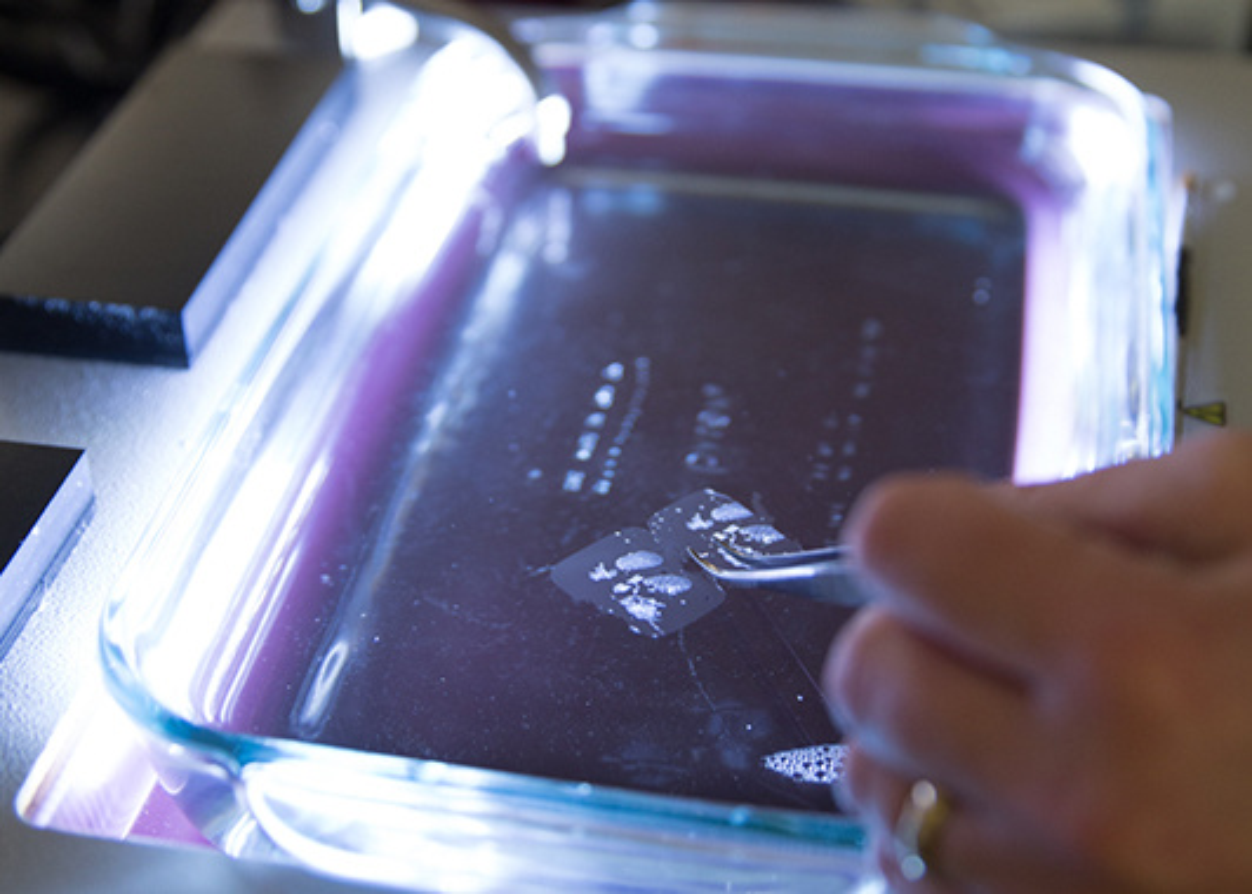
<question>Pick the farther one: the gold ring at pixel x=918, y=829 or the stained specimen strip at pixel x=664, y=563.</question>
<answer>Of the two, the gold ring at pixel x=918, y=829 and the stained specimen strip at pixel x=664, y=563, the farther is the stained specimen strip.</answer>
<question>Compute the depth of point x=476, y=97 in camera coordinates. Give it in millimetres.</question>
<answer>Seen from the camera, point x=476, y=97 lies at a depth of 600 millimetres.</answer>
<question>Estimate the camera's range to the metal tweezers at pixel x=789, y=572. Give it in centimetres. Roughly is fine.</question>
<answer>The range from the camera to the metal tweezers at pixel x=789, y=572 is 41 centimetres.</answer>
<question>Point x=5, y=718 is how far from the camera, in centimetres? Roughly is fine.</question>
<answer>Point x=5, y=718 is at a depth of 42 centimetres.</answer>
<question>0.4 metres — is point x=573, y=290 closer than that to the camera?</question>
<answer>no</answer>
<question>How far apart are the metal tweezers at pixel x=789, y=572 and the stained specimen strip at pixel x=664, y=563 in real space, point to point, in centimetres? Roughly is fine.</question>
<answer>The real-world distance between the metal tweezers at pixel x=789, y=572 and the stained specimen strip at pixel x=664, y=563 is approximately 5 centimetres.</answer>
